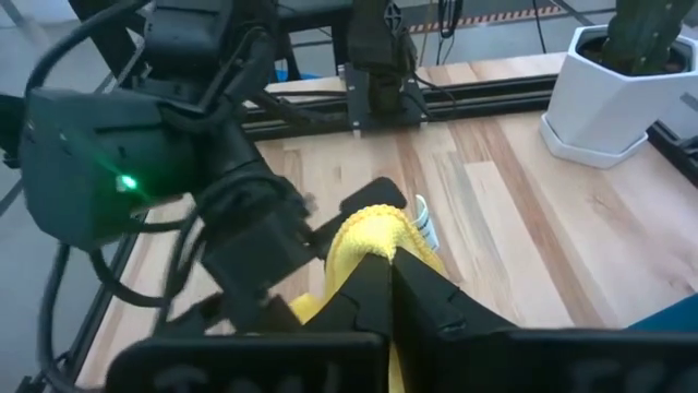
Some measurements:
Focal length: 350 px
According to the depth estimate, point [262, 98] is 21.2 in from the camera.
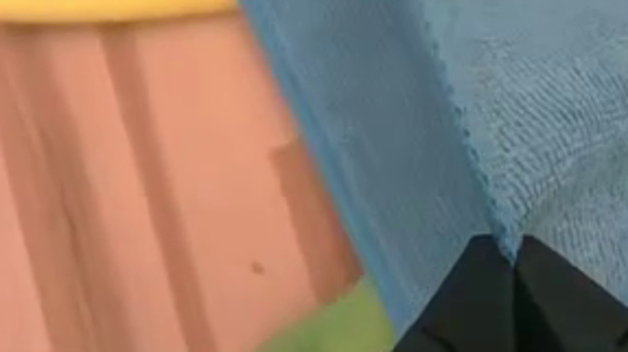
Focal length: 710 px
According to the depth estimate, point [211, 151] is 9.2 in from the camera.
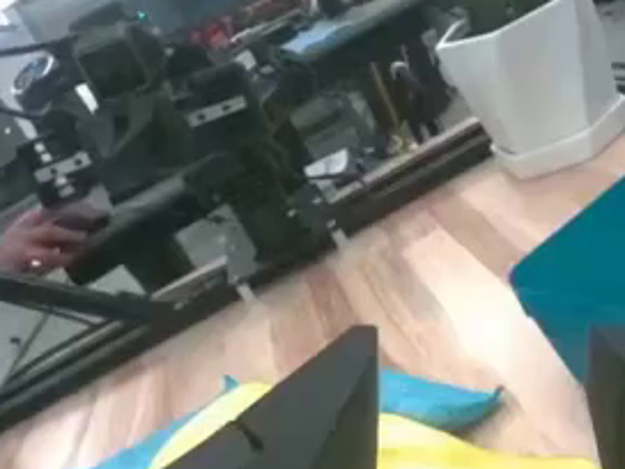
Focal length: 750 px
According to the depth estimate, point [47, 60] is 24.0 in from the camera.
